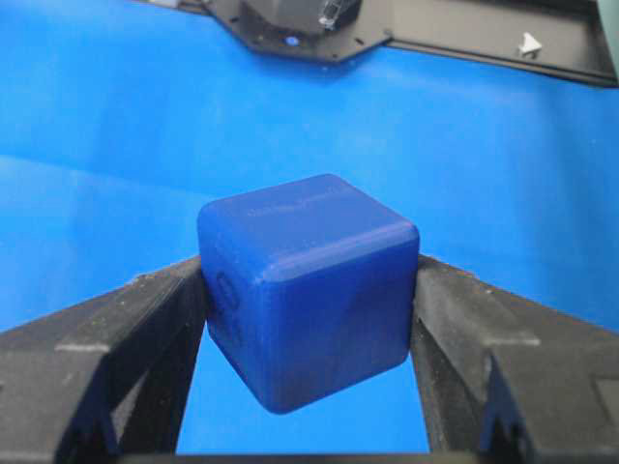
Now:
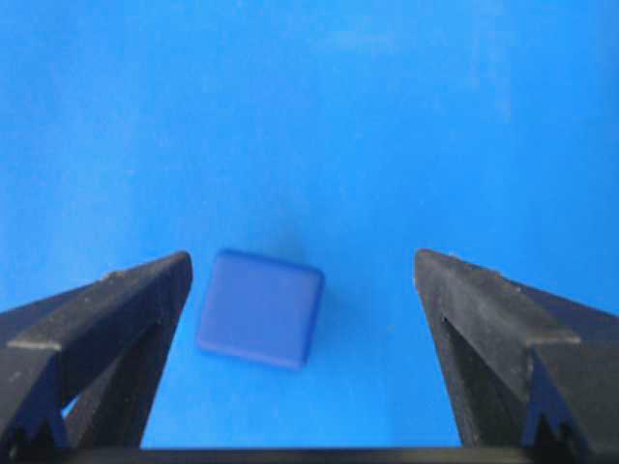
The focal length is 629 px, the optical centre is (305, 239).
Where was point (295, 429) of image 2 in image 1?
out of view
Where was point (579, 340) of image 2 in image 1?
on the gripper
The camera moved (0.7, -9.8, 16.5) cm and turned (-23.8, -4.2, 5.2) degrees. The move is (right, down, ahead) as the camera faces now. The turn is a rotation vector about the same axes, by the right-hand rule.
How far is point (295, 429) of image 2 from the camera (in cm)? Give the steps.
In image 1: out of view, so can't triangulate
Depth by eye ≈ 25.2 cm
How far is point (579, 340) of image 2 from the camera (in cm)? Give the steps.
In image 1: it moves with the camera, so can't triangulate
Depth by eye ≈ 8.8 cm
